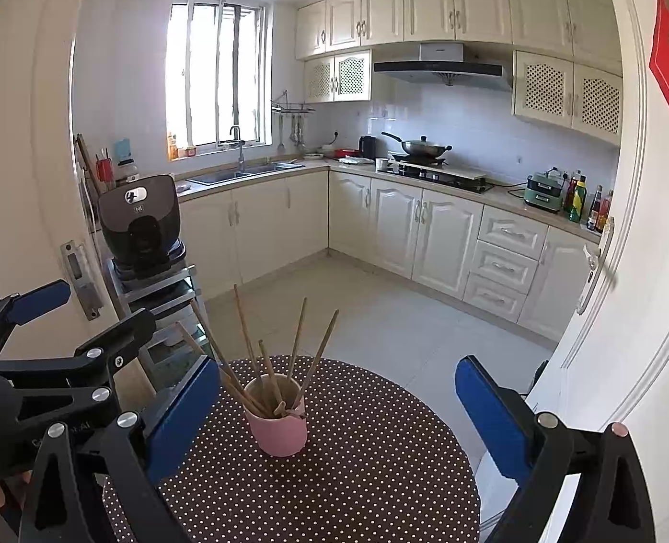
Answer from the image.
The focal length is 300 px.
depth from camera for point 250,149
Give it in feet. -> 7.2 ft
point 240,216 further from lens than point 575,221 -> yes
ok so point 291,104 and point 190,135, which one is further away from the camera in this shot -> point 291,104
How far is point 113,127 from where the picture was taken? Give it in feet. -> 4.3 ft
Please determine how far apart point 240,216 and point 291,104 are. Give it in feet. -> 4.2 ft
In this picture, how far from the camera is point 343,69? Give it in feet. -> 6.6 ft
what is distance between point 575,221 and point 250,149
Give it in feet. -> 7.7 ft
